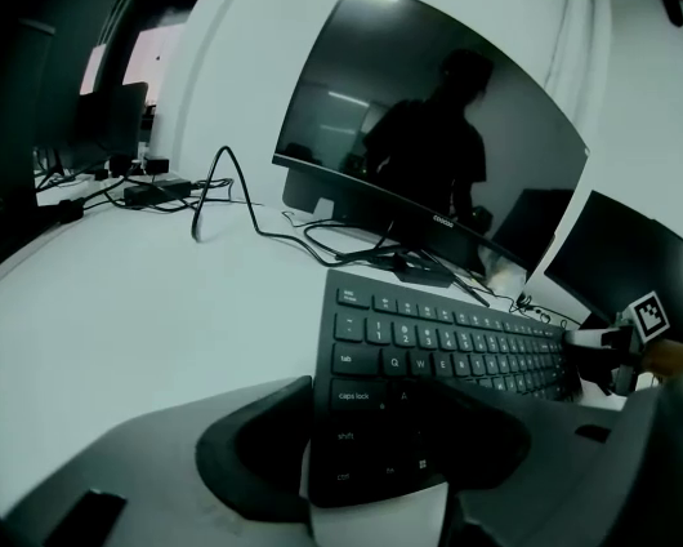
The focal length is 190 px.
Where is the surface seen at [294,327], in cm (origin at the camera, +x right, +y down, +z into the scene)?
(-4.0, 4.4, 15.7)

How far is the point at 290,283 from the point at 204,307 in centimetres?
9.0

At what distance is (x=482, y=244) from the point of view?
0.340 meters

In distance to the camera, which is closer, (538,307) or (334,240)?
(334,240)

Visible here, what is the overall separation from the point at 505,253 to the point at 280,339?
471 mm

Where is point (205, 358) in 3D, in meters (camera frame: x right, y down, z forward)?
(-0.089, 0.053, 0.107)

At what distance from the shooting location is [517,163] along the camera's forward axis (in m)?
0.258

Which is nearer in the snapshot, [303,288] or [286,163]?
[303,288]

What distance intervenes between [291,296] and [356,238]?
249 mm

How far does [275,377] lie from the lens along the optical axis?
11.2 centimetres

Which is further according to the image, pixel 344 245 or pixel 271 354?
pixel 344 245

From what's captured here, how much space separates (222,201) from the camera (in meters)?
0.366

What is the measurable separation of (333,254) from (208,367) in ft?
0.753

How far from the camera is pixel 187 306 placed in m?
0.137

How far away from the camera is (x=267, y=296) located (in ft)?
0.592

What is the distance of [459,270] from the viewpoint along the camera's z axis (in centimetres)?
47.7

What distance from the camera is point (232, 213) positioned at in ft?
1.101

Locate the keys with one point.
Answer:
(358, 397)
